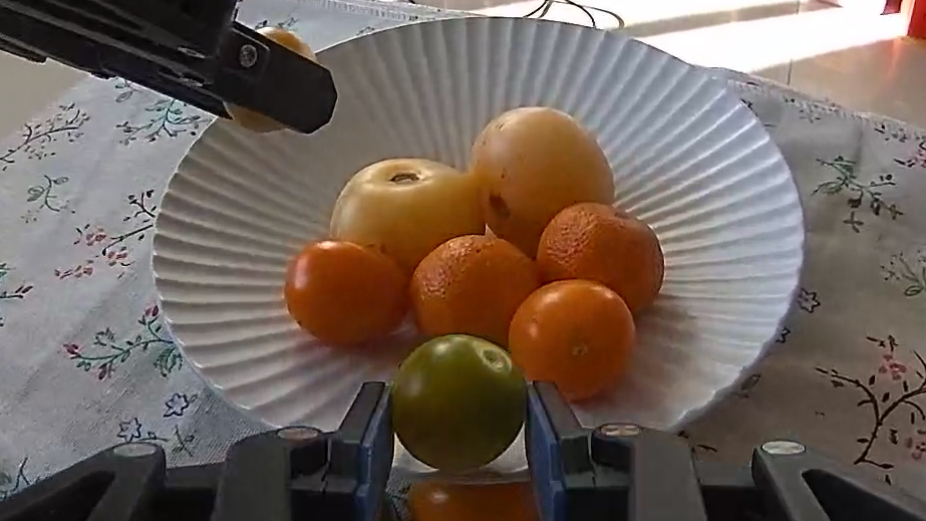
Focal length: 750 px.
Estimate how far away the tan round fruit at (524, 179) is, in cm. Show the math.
True span ≈ 4.0 cm
Edge pixels: (484, 208), (589, 135)
Apparent span = √((589 - 484)² + (208 - 135)²) = 128 px
Depth = focal length · true span / apparent span = 750 · 4.0 / 128 = 23.4 cm
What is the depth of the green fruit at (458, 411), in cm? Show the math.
True span ≈ 2.6 cm
Edge pixels: (458, 334), (458, 471)
Apparent span = 471 - 334 = 137 px
Depth = focal length · true span / apparent span = 750 · 2.6 / 137 = 14.2 cm
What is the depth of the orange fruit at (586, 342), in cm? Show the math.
True span ≈ 3.0 cm
Edge pixels: (519, 307), (627, 364)
Apparent span = √((627 - 519)² + (364 - 307)²) = 122 px
Depth = focal length · true span / apparent span = 750 · 3.0 / 122 = 18.4 cm
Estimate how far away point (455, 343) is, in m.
0.14
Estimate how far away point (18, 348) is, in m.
0.24
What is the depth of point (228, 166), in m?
0.26
